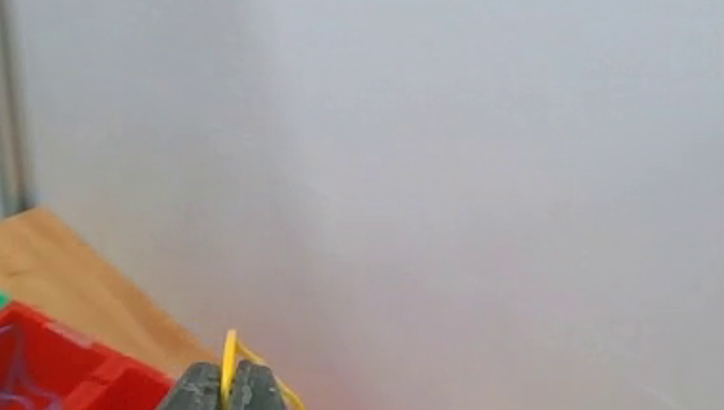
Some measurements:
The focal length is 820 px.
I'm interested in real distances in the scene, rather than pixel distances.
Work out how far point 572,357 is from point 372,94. 19.7 centimetres
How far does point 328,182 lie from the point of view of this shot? 57.3 centimetres
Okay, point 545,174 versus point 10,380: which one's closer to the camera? point 545,174
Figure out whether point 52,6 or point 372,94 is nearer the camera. point 372,94
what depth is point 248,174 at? 62.9 centimetres
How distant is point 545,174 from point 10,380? 47.2 centimetres
